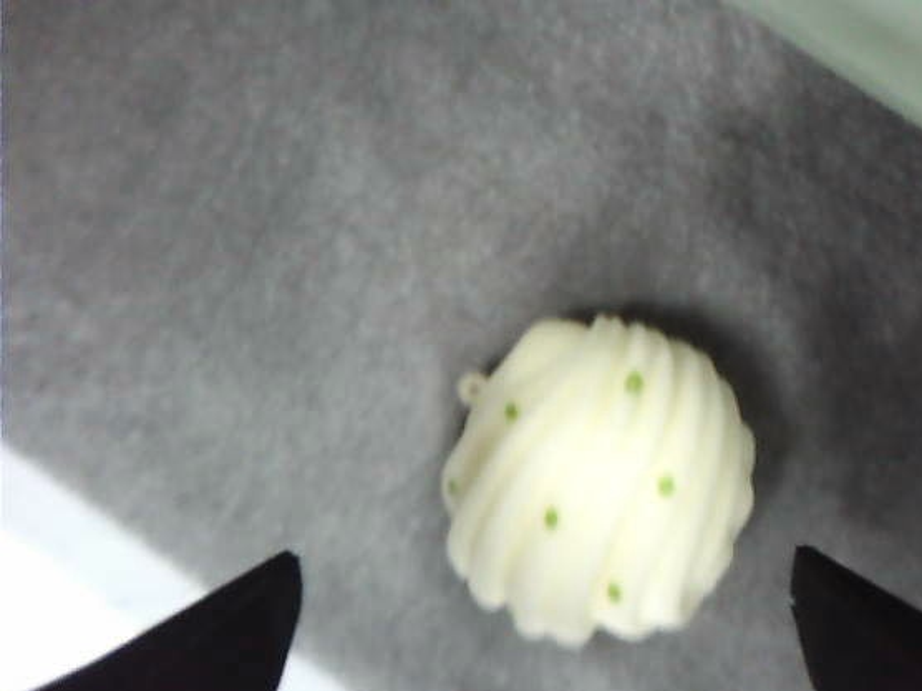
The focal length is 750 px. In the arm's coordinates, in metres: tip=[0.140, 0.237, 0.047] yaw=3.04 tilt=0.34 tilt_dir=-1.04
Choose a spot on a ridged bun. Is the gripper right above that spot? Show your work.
Ridged bun: pixel (601, 481)
Spot straight below the gripper: (551, 571)
Gap right in the image ≈ 0.007 m
Gap up in the image ≈ 0.016 m
Image right, in the arm's axes = (cos(yaw), sin(yaw)) = (cos(3.04), sin(3.04)) = (-0.995, 0.101)
Image up, in the arm's axes = (-sin(yaw), cos(yaw)) = (-0.101, -0.995)
Move = gap right * image right + gap up * image up = 0.007 * (-0.995, 0.101) + 0.016 * (-0.101, -0.995) = (-0.009, -0.015) m
New position = tip + move = (0.140, 0.237) + (-0.009, -0.015) = (0.131, 0.222) m
Length of the move = sqrt((-0.009)^2 + (-0.015)^2) = 0.017 m
Lined up (within 0.02 m)? 0.017 < 0.02, so yes
